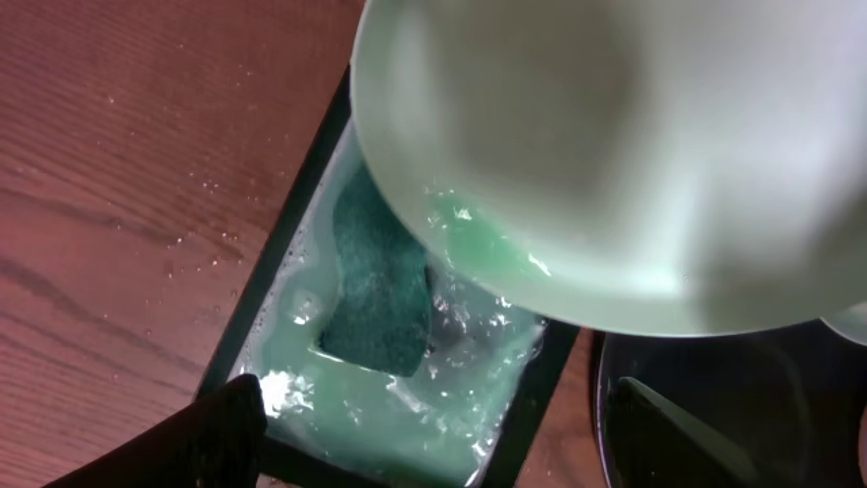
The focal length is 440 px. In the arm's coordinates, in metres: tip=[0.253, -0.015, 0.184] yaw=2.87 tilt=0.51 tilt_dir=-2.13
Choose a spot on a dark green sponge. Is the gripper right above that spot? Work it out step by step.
Dark green sponge: pixel (382, 293)
Going straight down, the gripper lands at: (387, 306)
Offset right in the image: about -0.003 m
Offset up in the image: about 0.008 m
Image right, in the arm's axes = (cos(yaw), sin(yaw)) = (cos(2.87), sin(2.87)) = (-0.963, 0.268)
Image up, in the arm's axes = (-sin(yaw), cos(yaw)) = (-0.268, -0.963)
Move = offset right * image right + offset up * image up = -0.003 * (-0.963, 0.268) + 0.008 * (-0.268, -0.963) = (0.001, -0.009) m
Target = tip + move = (0.253, -0.015) + (0.001, -0.009) = (0.254, -0.024) m
Distance to move = sqrt(0.001^2 + (-0.009)^2) = 0.009 m
Lined up (within 0.02 m)? 0.009 < 0.02, so yes
